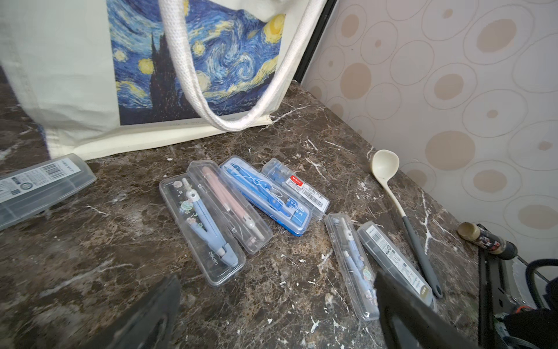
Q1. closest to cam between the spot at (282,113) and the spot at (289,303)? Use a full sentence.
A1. Of the spot at (289,303) and the spot at (282,113), the one nearer the lens is the spot at (289,303).

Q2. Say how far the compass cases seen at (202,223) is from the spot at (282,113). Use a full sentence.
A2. Going straight from the compass cases seen at (202,223) to the spot at (282,113) covers 362 mm.

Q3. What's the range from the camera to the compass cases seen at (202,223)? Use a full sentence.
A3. Seen from the camera, the compass cases seen at (202,223) lies at a depth of 234 mm.

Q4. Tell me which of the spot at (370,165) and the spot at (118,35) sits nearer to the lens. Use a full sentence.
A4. The nearer to the camera, of the spot at (370,165) and the spot at (118,35), is the spot at (118,35).

